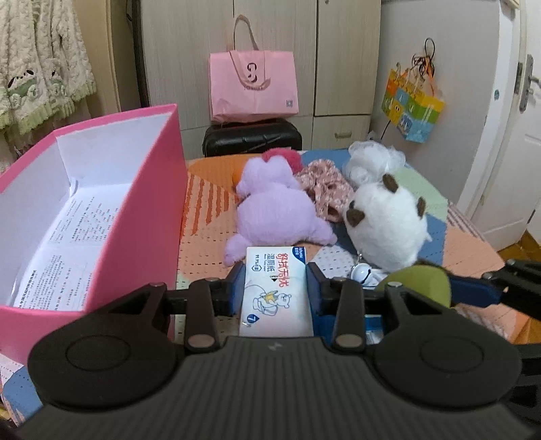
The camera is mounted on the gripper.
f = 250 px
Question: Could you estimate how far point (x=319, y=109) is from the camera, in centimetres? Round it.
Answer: 110 centimetres

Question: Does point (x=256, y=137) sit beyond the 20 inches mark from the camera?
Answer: yes

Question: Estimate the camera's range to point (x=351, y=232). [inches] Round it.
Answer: 9 inches

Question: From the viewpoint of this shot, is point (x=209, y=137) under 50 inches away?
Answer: yes

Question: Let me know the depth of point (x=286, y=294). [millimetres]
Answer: 145 millimetres

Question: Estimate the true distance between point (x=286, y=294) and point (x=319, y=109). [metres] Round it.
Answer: 1.11 metres

